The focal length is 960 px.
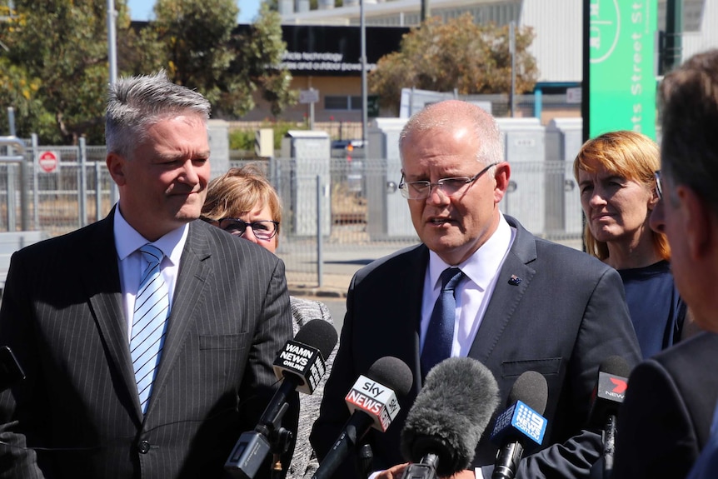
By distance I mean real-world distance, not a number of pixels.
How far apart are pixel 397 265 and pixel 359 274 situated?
179mm

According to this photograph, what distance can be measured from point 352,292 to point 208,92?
1228 inches

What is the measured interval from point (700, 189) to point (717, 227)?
0.07 meters

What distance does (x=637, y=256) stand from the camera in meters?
4.26

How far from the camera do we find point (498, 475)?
86.5 inches

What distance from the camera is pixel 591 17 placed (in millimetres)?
10547

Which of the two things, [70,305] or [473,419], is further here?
[70,305]

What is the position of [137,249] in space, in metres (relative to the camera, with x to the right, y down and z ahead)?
(-0.77, 0.03, 3.32)

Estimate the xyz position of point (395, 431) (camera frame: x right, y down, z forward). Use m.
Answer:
(0.12, 0.64, 3.17)

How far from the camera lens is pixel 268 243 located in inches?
185

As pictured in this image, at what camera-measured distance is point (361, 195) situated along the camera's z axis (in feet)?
63.3

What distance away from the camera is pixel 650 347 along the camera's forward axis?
12.8 ft

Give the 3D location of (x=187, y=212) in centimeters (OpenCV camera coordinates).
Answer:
(-59, -9, 329)

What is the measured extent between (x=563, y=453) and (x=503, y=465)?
701 millimetres

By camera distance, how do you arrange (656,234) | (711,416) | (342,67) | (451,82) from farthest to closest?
(342,67) > (451,82) > (656,234) > (711,416)

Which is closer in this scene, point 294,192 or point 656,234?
point 656,234

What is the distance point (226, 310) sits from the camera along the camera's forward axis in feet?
10.8

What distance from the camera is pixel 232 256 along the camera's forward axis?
3441 mm

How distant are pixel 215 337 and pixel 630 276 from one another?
1.91 metres

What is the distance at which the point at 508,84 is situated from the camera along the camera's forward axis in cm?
4722

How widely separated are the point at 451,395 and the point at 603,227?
2.18 m

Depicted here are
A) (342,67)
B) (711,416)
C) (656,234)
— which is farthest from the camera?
(342,67)

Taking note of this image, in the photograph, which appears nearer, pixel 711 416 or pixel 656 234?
pixel 711 416
